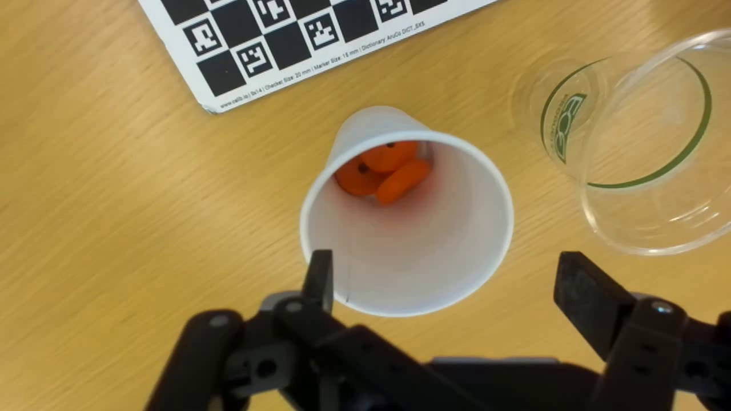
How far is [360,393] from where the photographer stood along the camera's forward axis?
8.4 centimetres

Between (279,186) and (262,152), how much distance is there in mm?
25

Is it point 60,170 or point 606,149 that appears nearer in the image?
point 60,170

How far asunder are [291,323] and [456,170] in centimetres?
14.2

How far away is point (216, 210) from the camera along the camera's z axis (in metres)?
0.280

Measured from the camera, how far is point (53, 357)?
323mm

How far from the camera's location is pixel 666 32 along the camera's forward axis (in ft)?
0.836

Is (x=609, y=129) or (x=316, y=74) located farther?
(x=609, y=129)

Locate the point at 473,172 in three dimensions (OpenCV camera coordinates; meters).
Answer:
(0.049, -0.016, 0.191)

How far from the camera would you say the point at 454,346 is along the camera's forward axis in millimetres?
358

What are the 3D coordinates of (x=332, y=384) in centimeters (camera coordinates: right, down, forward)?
(-0.8, 4.0, 9.4)

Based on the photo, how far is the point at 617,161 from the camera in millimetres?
292

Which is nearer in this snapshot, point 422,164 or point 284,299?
point 284,299

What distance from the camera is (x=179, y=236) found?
286 mm

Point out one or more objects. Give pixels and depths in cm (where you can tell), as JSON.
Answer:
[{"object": "clear cup", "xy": [634, 142]}, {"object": "white cup", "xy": [420, 251], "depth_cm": 22.3}]

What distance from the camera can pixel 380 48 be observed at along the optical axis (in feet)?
0.797

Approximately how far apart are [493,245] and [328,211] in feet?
0.279

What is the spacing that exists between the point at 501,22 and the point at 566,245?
0.173 meters
